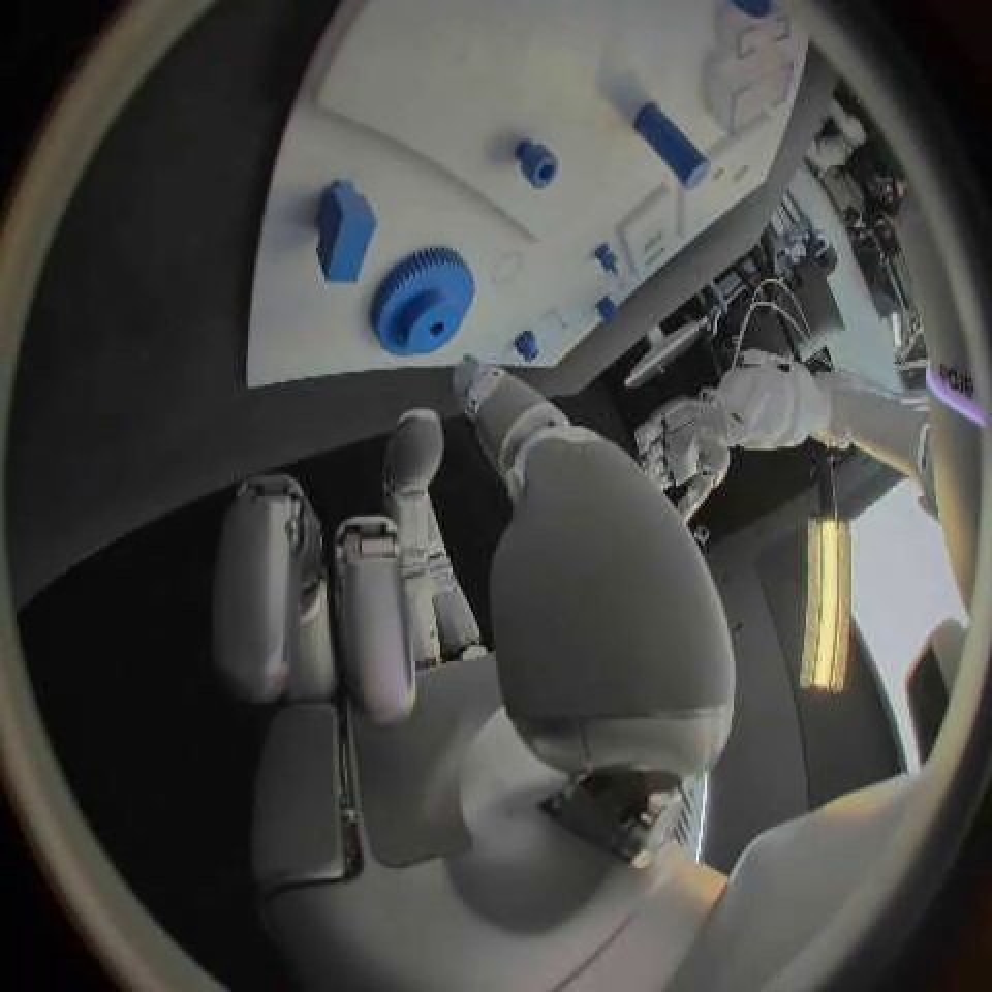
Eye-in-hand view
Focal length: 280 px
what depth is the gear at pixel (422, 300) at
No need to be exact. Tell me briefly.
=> 12 cm from the camera.
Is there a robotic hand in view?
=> Yes, a robotic hand with grey padded fingers is in view.
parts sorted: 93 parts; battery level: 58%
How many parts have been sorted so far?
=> So far, 93 parts have been sorted.
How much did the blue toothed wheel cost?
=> I can't tell its price from the photo.
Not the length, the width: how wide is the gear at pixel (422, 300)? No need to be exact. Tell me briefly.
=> Just about 6 cm.
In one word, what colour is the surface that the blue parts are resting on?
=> White
